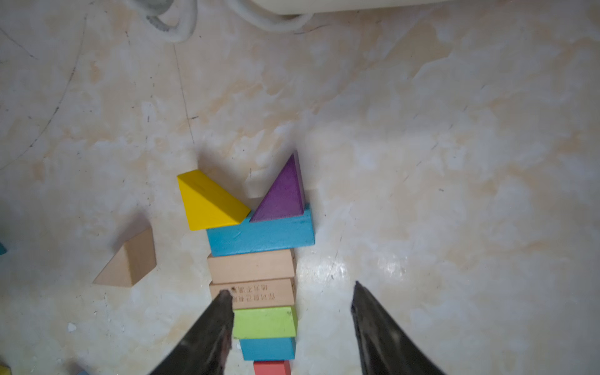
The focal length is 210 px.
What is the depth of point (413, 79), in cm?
15.3
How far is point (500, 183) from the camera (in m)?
0.159
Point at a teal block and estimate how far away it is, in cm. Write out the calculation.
Location: (290, 232)
Opposite edges: (208, 238), (312, 224)
Apparent size = √((312 - 208)² + (238 - 224)²) = 105 px
Actual size ≈ 8.9 cm
Distance from the camera = focal length · actual size / apparent size = 210 · 8.9 / 105 = 17.8 cm
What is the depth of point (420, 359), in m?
0.061
